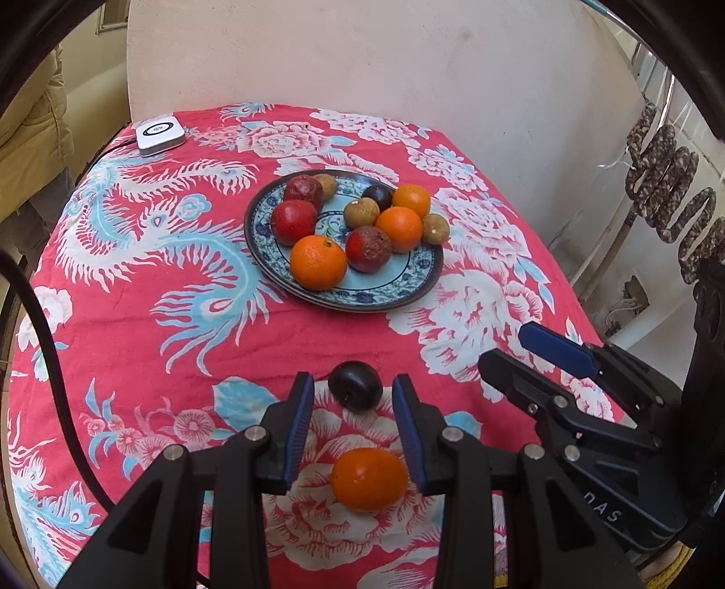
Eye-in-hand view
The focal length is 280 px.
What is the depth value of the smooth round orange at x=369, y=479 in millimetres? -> Roughly 99 mm
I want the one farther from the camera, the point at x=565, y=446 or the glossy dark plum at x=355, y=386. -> The glossy dark plum at x=355, y=386
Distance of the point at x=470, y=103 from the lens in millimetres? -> Roughly 384 mm
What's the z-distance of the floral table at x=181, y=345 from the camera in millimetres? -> Roughly 134 mm
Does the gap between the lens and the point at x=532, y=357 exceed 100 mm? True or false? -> True
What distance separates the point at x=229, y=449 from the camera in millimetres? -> Roughly 69 mm
